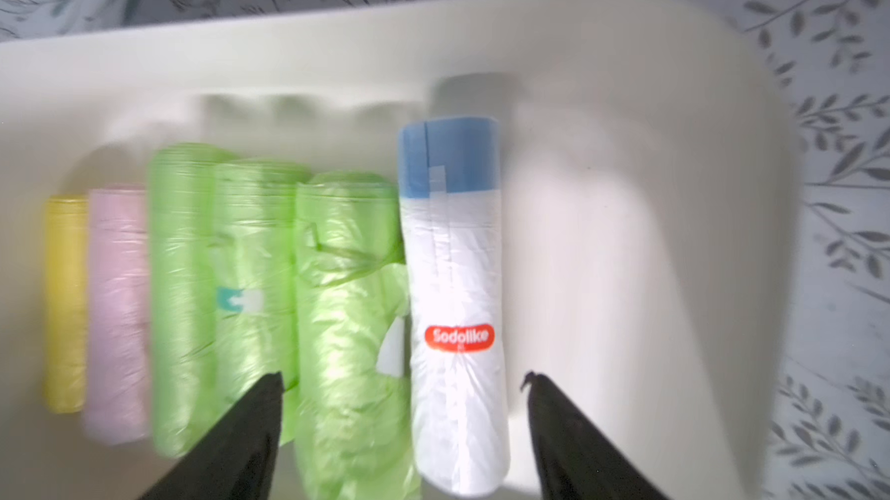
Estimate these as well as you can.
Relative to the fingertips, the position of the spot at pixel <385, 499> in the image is lower.
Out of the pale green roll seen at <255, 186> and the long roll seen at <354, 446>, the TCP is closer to the long roll.
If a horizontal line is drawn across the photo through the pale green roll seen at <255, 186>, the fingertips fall below it.
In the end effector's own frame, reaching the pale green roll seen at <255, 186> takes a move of 7.3 cm to the left, 2.5 cm up and 8.1 cm forward.
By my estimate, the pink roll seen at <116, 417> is 19.2 cm from the camera.
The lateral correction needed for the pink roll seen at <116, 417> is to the left.
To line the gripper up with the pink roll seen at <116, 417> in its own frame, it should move 16.9 cm to the left and 10.1 cm down.
